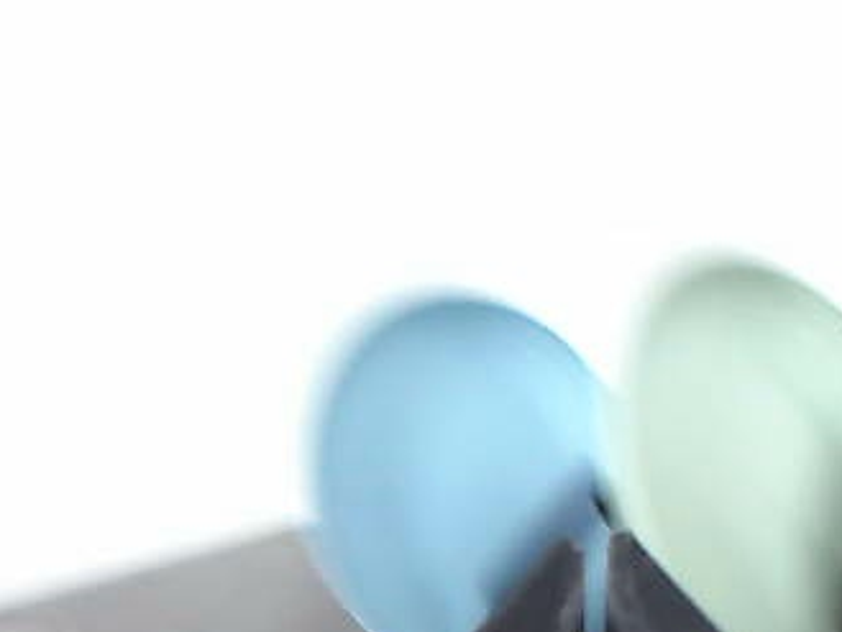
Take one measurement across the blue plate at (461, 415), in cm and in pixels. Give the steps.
Real span ≈ 14.4 cm
Opposite edges: (318, 487), (595, 487)
Span in pixels = 595 − 318 = 277 px
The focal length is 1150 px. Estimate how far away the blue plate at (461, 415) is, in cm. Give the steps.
Depth = focal length × real span / span in pixels = 1150 × 14.4 / 277 = 59.8 cm
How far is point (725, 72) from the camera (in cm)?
68.8
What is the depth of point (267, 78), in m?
0.750
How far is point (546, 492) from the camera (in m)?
0.604
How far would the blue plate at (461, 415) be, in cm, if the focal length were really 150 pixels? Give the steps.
Depth = focal length × real span / span in pixels = 150 × 14.4 / 277 = 7.8 cm
